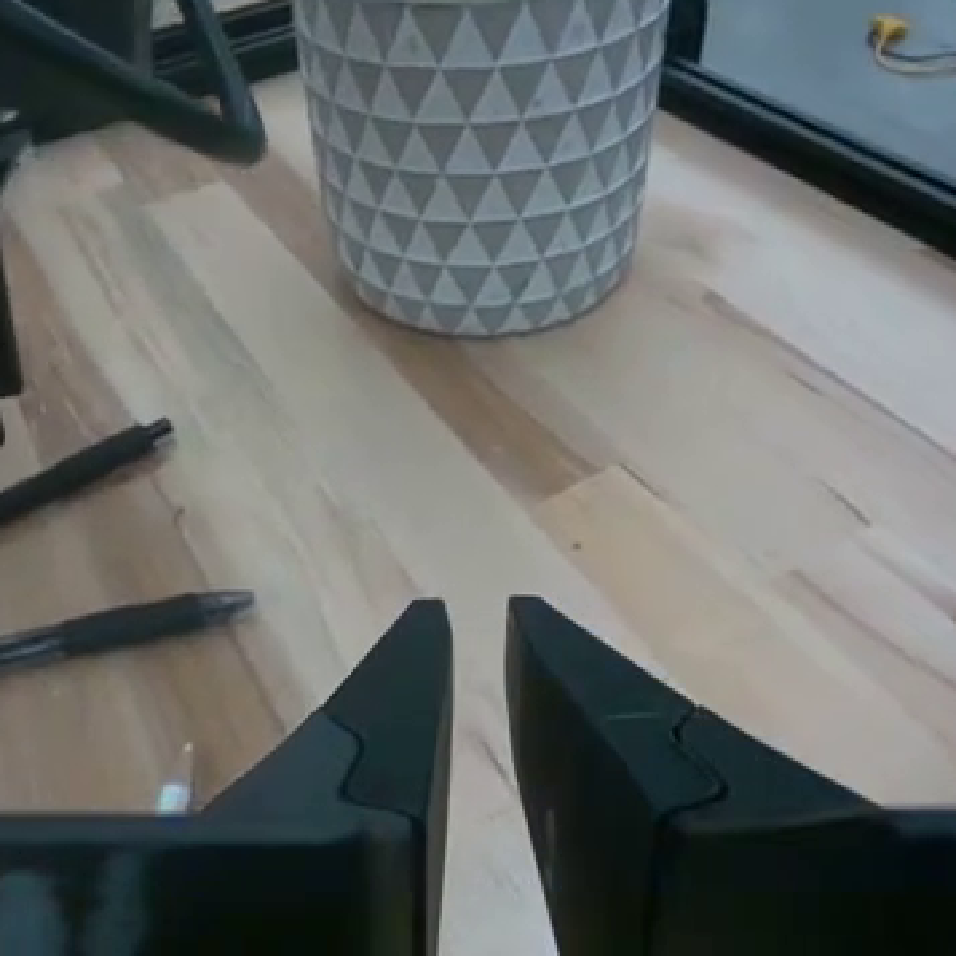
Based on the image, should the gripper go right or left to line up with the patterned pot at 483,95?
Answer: right
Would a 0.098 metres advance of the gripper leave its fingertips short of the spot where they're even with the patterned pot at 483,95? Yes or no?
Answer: yes
